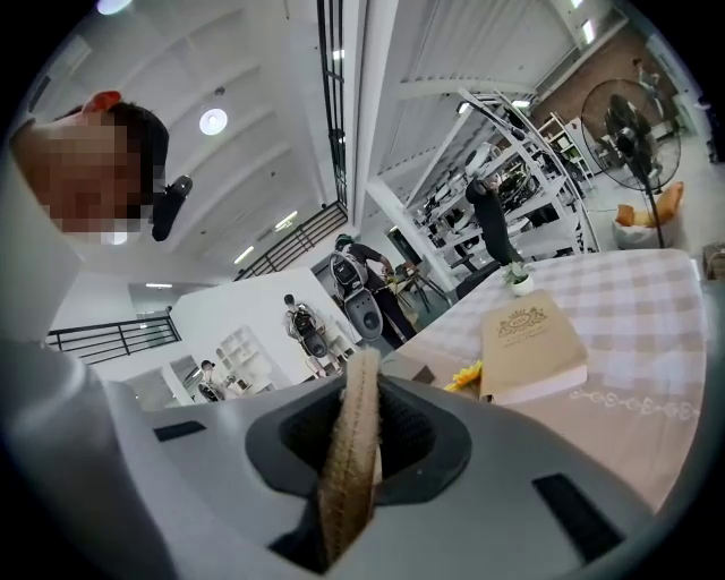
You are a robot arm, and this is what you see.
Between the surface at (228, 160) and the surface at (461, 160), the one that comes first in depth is the surface at (461, 160).
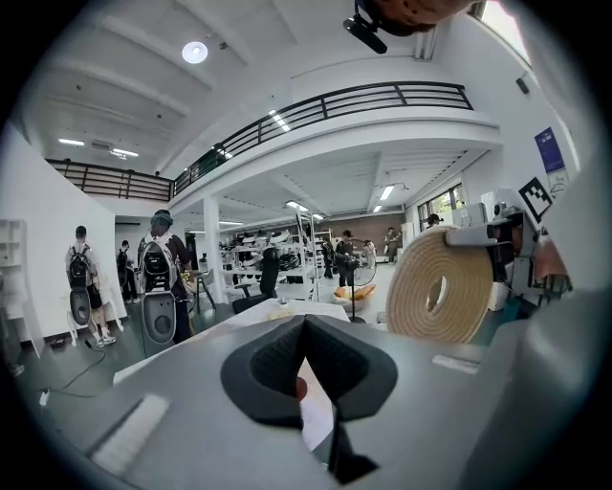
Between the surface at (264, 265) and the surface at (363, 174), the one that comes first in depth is the surface at (264, 265).
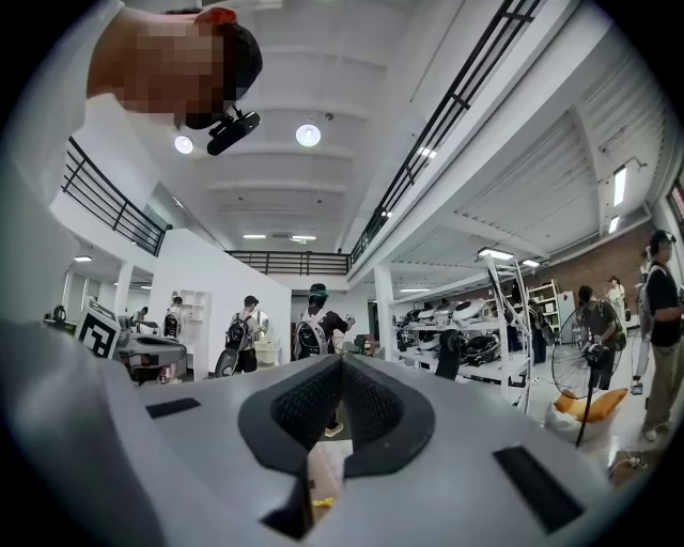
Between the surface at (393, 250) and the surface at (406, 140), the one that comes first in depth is the surface at (393, 250).
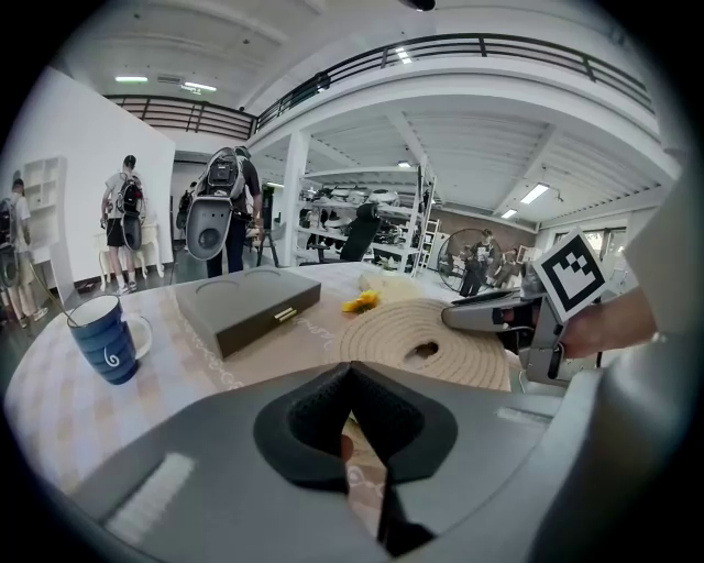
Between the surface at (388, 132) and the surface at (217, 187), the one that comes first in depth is the surface at (217, 187).
